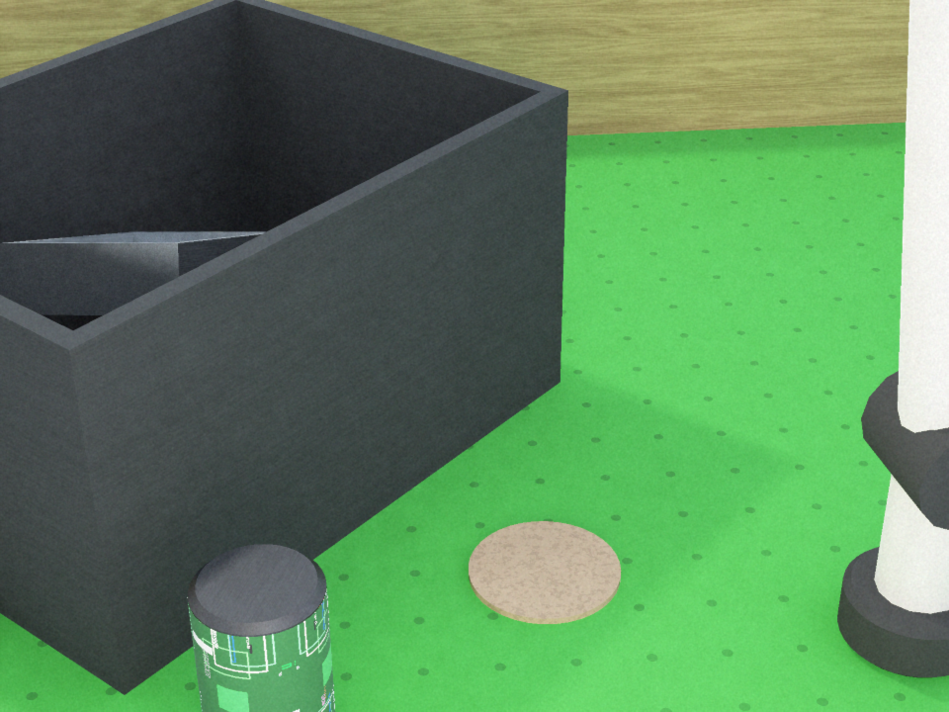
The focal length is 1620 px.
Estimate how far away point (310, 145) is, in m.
1.19
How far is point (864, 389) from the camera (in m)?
1.14
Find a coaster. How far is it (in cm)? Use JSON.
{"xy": [544, 573], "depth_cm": 96.0}
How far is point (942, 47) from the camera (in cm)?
71.0
